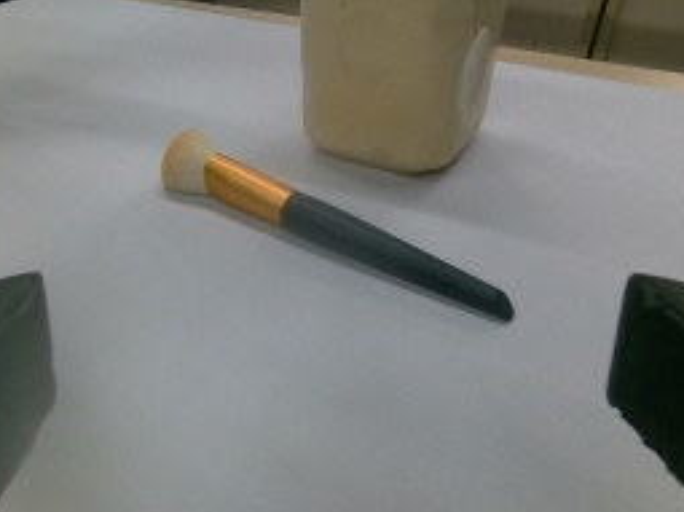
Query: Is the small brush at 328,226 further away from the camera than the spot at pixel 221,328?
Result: yes
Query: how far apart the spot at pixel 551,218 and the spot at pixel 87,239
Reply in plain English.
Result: A string stretched from the spot at pixel 551,218 to the spot at pixel 87,239 would measure 20.3 cm.
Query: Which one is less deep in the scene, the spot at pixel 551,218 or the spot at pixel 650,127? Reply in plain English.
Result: Comparing the spot at pixel 551,218 with the spot at pixel 650,127, the nearer to the camera is the spot at pixel 551,218.
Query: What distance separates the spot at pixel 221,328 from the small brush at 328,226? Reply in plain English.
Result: A straight line from the spot at pixel 221,328 to the small brush at 328,226 would be 6.2 cm long.
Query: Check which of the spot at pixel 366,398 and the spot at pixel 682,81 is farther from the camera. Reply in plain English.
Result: Between the spot at pixel 366,398 and the spot at pixel 682,81, the more distant from the lens is the spot at pixel 682,81.
